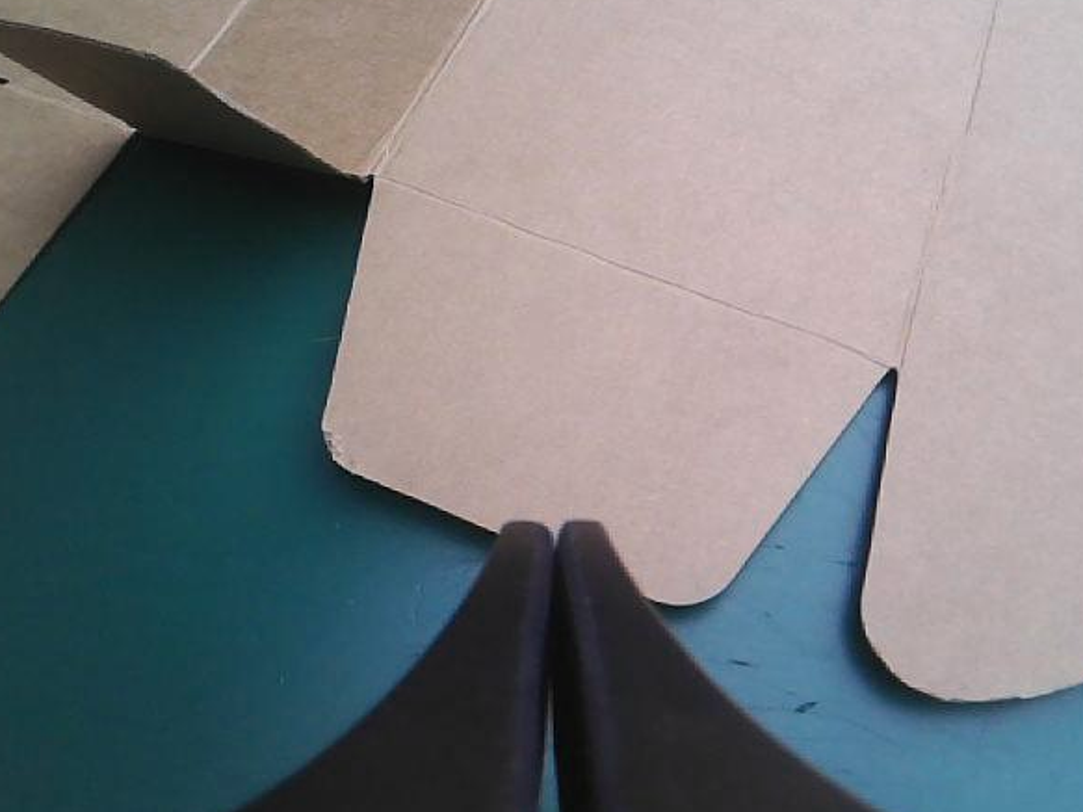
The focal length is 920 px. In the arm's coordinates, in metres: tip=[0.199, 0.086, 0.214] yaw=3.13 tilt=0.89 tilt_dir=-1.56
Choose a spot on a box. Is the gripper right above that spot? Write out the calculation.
Box: pixel (693, 166)
Where the gripper would land: (554, 729)
Offset right in the image ~ 0.047 m
Offset up in the image ~ 0.187 m
Image right, in the arm's axes = (cos(yaw), sin(yaw)) = (cos(3.13), sin(3.13)) = (-1.000, 0.012)
Image up, in the arm's axes = (-sin(yaw), cos(yaw)) = (-0.012, -1.000)
Move = offset right * image right + offset up * image up = 0.047 * (-1.000, 0.012) + 0.187 * (-0.012, -1.000) = (-0.049, -0.186) m
Target = tip + move = (0.199, 0.086) + (-0.049, -0.186) = (0.150, -0.100) m
Distance to move = sqrt((-0.049)**2 + (-0.186)**2) = 0.192 m
Lined up (within 0.02 m)? 0.192 >= 0.02, so no
